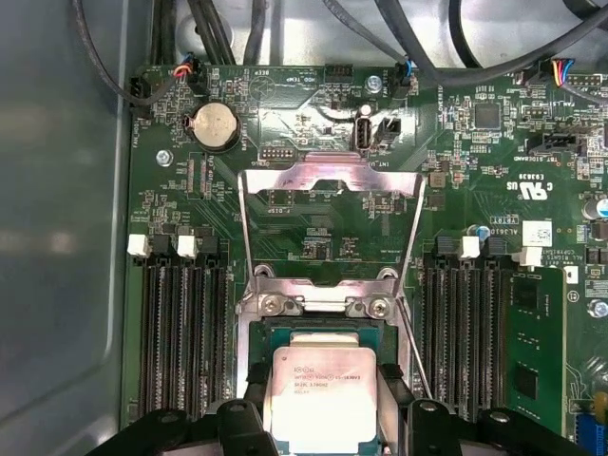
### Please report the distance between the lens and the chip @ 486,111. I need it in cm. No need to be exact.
approx. 17 centimeters

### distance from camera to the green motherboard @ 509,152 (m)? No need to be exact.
approx. 0.17 meters

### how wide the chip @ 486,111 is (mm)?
approx. 11 millimeters

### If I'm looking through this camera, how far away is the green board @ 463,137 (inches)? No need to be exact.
approx. 7 inches

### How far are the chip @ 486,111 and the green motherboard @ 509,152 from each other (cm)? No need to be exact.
approx. 2 centimeters

